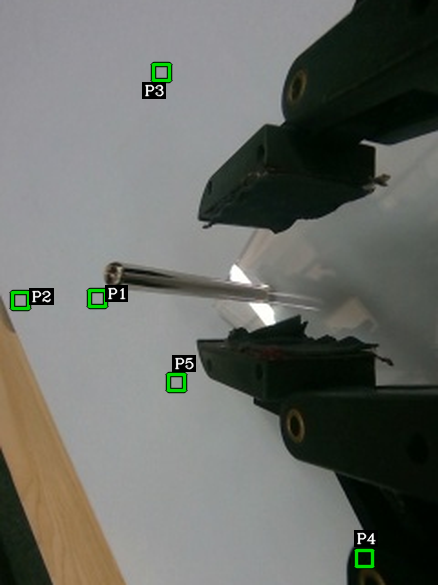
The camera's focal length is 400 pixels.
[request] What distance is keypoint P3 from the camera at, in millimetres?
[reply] Around 181 millimetres.
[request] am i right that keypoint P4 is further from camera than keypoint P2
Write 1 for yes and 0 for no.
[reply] 0
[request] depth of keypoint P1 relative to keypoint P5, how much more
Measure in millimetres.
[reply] Around 31 millimetres.
